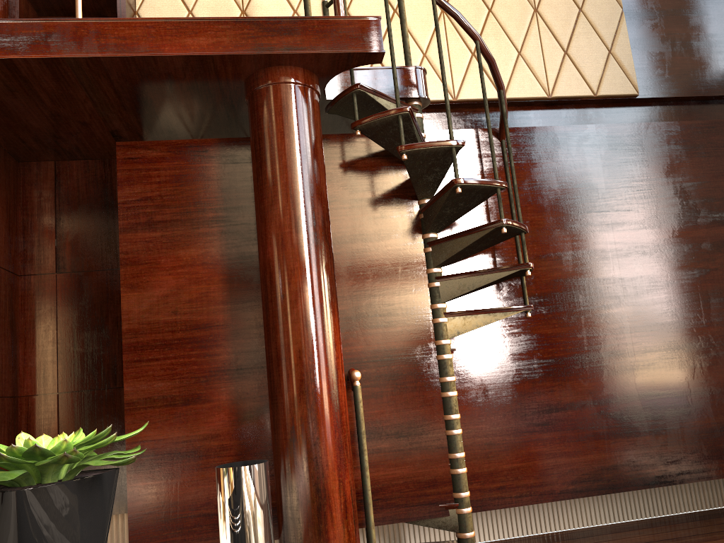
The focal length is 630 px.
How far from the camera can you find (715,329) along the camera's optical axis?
3082 mm

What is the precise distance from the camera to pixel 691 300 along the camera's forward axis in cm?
309

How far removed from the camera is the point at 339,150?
2.98m

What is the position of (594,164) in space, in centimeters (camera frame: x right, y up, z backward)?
(117, 54, -316)

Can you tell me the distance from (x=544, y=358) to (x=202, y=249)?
165 centimetres

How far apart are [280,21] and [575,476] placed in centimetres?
236

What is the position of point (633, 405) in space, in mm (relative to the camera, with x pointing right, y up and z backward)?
(1278, -630, -2949)

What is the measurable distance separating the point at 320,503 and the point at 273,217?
1104mm

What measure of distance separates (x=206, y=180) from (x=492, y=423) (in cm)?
171

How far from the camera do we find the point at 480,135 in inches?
122

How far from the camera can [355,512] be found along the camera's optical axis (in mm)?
2397

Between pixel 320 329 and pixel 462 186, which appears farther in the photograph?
pixel 462 186

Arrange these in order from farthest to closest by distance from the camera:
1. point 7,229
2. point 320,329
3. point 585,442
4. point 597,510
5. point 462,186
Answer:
1. point 597,510
2. point 7,229
3. point 585,442
4. point 462,186
5. point 320,329

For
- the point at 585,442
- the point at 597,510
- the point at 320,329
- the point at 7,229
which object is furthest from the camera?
the point at 597,510

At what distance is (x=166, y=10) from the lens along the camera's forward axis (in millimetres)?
3586

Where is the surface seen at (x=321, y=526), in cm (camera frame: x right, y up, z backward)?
(-15, -93, -229)

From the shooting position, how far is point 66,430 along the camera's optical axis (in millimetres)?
3094

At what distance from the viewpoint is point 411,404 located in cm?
280

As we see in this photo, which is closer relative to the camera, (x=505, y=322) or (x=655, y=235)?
(x=505, y=322)

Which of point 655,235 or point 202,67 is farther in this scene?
point 655,235

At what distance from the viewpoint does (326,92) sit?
9.70ft

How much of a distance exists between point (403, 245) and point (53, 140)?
70.7 inches

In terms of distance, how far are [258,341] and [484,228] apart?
110 cm
